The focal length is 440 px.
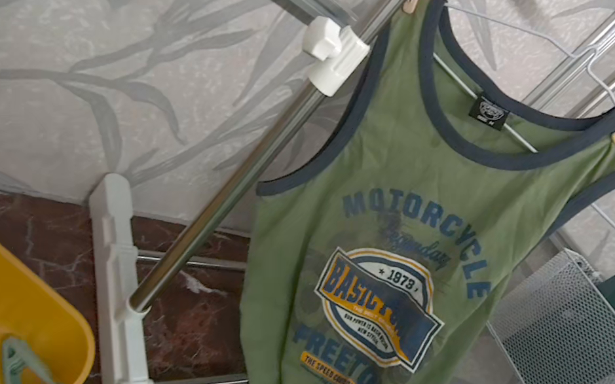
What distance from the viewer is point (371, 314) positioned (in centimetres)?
54.6

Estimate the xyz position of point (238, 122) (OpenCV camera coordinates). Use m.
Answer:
(-0.095, -0.096, 0.649)

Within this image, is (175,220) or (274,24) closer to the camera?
(274,24)

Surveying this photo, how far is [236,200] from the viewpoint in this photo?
16.65 inches

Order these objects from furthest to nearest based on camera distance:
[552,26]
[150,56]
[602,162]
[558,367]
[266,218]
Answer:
1. [552,26]
2. [558,367]
3. [266,218]
4. [150,56]
5. [602,162]

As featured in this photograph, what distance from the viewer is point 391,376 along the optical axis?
490 millimetres

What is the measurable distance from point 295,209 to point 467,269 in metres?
0.223

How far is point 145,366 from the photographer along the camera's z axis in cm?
48.7

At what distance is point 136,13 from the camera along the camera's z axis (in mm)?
493

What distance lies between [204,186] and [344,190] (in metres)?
0.262

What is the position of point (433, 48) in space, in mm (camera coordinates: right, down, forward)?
(144, -153, 477)

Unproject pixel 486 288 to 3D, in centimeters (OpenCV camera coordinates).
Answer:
(19.5, 9.7, 46.1)

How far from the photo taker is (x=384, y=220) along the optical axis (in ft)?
1.727

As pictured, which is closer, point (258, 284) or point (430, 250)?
point (430, 250)

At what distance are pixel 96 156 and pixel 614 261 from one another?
2.644 ft

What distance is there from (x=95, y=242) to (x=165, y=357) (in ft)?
0.510

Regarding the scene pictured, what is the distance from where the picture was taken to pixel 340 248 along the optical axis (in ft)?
1.820

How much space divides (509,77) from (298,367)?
59.4 cm

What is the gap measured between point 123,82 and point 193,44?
92mm

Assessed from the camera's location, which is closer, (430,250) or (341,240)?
(430,250)

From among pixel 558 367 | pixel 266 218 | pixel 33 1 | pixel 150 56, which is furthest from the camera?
pixel 558 367

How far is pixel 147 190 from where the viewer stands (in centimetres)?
67.3

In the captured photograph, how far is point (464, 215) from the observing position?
0.486 meters
